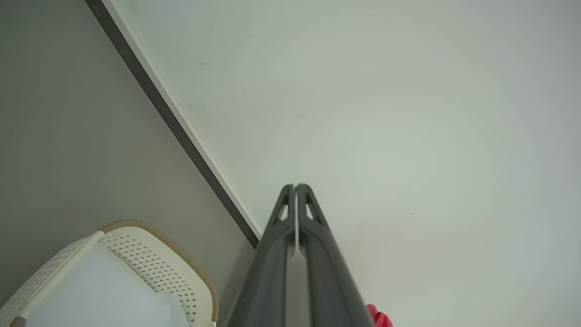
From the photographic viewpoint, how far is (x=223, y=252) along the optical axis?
2.403ft

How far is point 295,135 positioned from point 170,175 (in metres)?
0.366

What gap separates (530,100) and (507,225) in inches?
15.70

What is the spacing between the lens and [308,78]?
523mm

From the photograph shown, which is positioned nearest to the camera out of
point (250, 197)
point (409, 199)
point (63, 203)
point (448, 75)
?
point (63, 203)

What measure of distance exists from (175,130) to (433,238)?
89.2cm

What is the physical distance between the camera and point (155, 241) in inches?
15.30

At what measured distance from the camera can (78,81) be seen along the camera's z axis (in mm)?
445

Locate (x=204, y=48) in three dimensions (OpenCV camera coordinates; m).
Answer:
(-0.206, -0.299, 0.518)

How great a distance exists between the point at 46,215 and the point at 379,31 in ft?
2.335

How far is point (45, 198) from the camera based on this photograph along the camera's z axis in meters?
0.359

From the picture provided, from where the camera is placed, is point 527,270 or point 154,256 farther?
point 527,270

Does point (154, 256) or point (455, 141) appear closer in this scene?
point (154, 256)

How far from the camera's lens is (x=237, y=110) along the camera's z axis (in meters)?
0.592

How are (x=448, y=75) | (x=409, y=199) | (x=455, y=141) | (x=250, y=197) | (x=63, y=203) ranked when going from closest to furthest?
1. (x=63, y=203)
2. (x=448, y=75)
3. (x=455, y=141)
4. (x=409, y=199)
5. (x=250, y=197)

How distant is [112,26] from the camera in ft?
1.668

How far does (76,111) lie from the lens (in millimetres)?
433

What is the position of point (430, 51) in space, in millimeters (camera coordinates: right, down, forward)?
(295, -261, 457)

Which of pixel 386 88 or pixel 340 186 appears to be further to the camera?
pixel 340 186

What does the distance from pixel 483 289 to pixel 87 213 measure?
1274 millimetres

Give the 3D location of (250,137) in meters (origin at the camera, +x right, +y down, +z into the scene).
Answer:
(-0.114, -0.104, 0.631)

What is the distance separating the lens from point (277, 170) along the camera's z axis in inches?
26.80

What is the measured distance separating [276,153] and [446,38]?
18.56 inches
